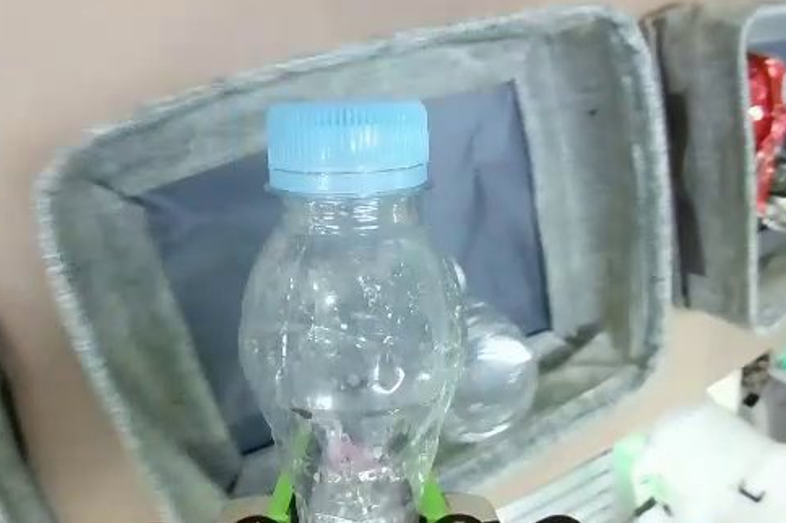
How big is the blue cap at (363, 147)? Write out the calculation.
Physical size ≈ 2.8 cm
Endpoints: (269, 149), (428, 147)
Size in the image = √((428 - 269)² + (149 - 147)²) = 159 px
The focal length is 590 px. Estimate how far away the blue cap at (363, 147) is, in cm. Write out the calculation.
Distance = focal length × physical size / size in the image = 590 × 2.8 / 159 = 10.4 cm
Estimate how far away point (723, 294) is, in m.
0.337
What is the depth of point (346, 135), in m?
0.094
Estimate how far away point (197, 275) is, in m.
0.288
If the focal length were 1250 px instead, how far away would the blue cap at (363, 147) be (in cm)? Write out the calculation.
Distance = focal length × physical size / size in the image = 1250 × 2.8 / 159 = 22.0 cm
